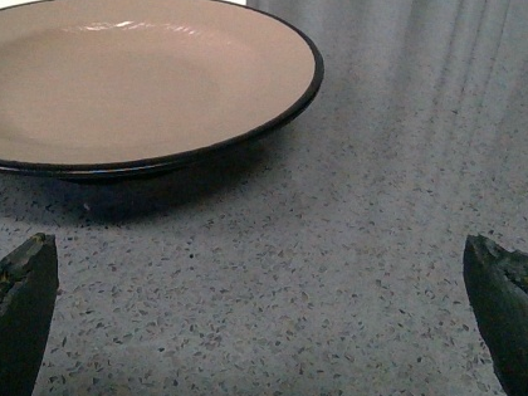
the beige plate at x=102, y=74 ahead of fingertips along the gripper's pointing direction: 21.1 cm.
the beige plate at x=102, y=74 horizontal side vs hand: Left.
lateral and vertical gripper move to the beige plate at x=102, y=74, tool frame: Left 7.5 cm and down 5.2 cm.
